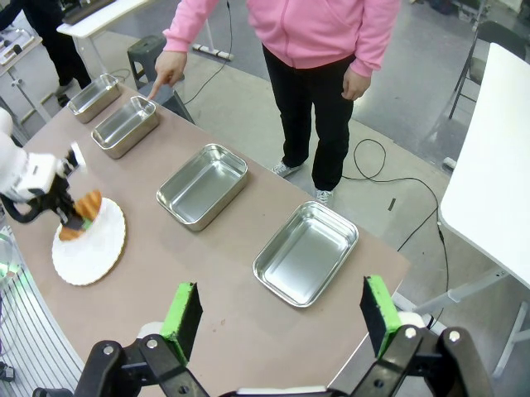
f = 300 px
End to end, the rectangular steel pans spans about 7.5 inches.
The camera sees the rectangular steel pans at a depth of 22.6 inches.
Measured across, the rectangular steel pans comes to 5.2 inches.
